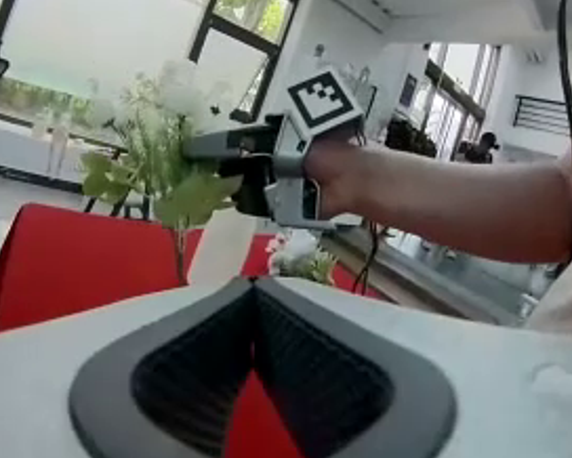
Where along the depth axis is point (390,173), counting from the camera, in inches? 12.0 in.
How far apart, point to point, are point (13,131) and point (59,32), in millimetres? Roughly 960 mm in a straight line.
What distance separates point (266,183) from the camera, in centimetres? Estimated at 33.3 cm.
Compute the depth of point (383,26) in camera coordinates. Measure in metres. The camera is 3.339 m from point (383,26).
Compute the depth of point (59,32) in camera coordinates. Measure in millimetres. Somewhere near 1964 mm.
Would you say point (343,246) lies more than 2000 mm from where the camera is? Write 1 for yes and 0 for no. 1
